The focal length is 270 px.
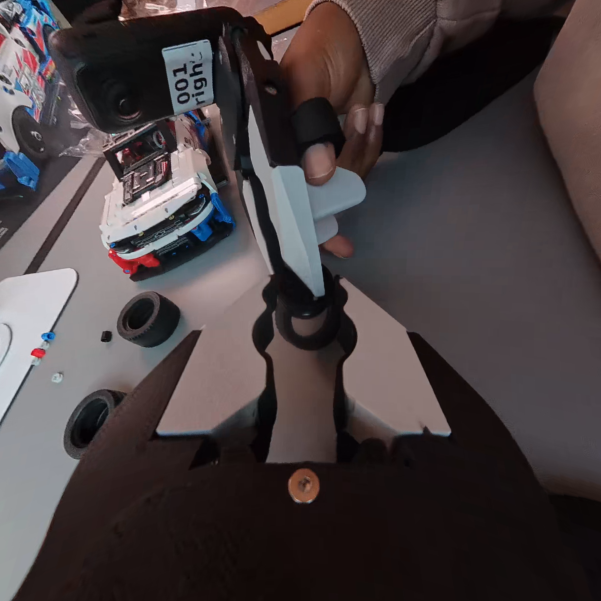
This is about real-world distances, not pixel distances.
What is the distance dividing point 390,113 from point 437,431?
0.264 m

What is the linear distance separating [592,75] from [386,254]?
0.137m

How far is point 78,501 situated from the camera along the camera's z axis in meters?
0.052

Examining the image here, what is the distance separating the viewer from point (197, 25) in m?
0.155

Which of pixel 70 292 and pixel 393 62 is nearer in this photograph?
pixel 393 62

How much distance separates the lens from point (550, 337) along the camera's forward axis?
134mm

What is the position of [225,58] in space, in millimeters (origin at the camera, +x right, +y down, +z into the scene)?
(-41, -135, 150)

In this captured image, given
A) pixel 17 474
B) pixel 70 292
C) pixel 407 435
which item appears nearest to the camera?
pixel 407 435

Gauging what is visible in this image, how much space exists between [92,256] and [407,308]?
0.357 m

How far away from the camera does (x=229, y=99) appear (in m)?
0.163

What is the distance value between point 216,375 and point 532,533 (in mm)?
76

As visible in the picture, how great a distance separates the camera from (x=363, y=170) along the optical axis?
0.198 metres

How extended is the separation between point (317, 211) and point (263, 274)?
0.304 ft

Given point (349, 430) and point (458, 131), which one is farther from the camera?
point (458, 131)

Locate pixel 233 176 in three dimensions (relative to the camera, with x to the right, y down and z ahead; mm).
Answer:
(-75, -141, 305)

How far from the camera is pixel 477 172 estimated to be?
19.8cm

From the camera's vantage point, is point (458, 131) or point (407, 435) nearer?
point (407, 435)

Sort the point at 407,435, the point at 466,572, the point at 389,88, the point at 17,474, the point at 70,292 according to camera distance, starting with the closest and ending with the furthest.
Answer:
the point at 466,572
the point at 407,435
the point at 389,88
the point at 17,474
the point at 70,292

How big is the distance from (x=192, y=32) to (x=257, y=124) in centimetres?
7.7

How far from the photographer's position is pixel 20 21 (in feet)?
1.318

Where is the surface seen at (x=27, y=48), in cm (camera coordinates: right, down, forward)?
(-40.7, -37.8, 41.2)

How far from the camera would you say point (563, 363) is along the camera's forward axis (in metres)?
0.128

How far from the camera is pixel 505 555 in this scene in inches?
1.61
